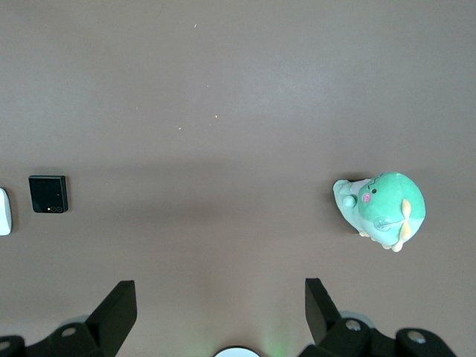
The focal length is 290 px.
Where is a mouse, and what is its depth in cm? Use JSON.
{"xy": [4, 211], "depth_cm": 63.0}
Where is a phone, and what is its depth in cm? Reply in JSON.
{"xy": [48, 193], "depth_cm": 62.6}
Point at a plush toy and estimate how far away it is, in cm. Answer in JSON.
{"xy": [380, 209], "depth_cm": 46.4}
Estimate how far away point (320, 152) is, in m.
0.614
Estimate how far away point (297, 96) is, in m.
0.591
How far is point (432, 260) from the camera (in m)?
0.660
